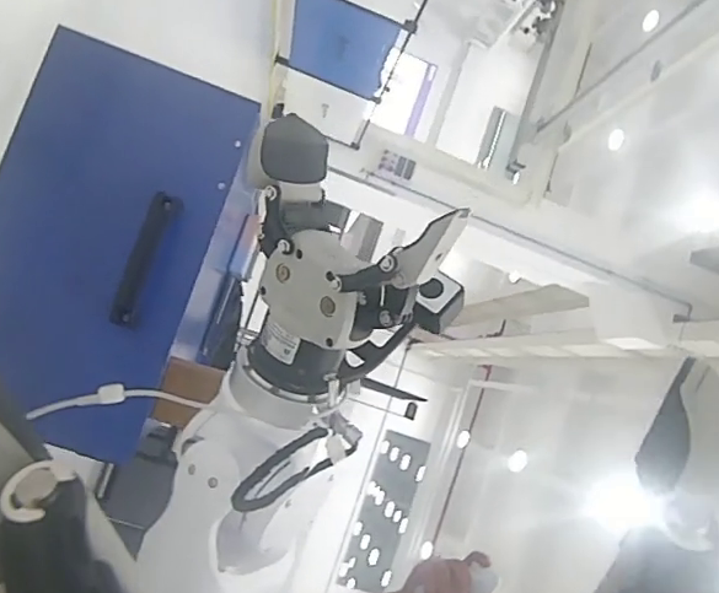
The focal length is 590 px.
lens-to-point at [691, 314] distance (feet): 18.8
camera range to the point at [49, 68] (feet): 1.9
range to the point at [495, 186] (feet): 19.7
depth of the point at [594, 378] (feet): 21.6
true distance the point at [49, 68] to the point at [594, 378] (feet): 22.3
